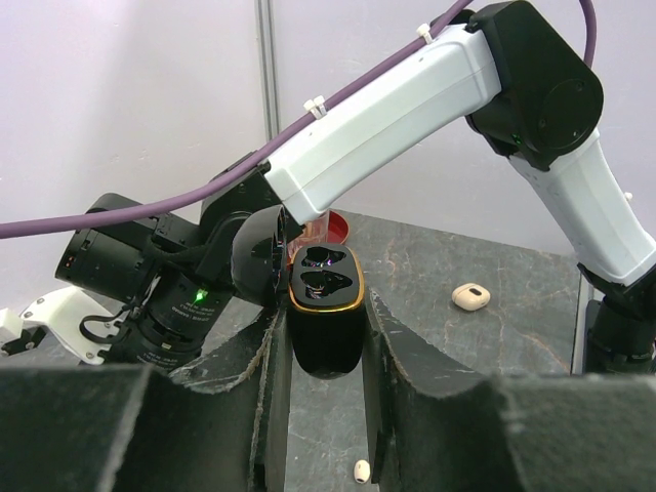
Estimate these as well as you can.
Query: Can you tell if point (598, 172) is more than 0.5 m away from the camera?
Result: Nope
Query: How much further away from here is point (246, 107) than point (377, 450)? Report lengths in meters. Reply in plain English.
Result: Seen from the camera, point (246, 107) lies further off than point (377, 450) by about 0.848 m.
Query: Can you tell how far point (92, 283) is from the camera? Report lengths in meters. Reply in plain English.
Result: Point (92, 283) lies at roughly 0.277 m from the camera.
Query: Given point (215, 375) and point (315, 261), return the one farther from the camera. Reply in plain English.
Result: Between point (215, 375) and point (315, 261), the one lying at greater depth is point (315, 261).
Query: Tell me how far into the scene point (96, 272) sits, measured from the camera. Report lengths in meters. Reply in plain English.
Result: In camera coordinates, point (96, 272) has a depth of 0.274 m.
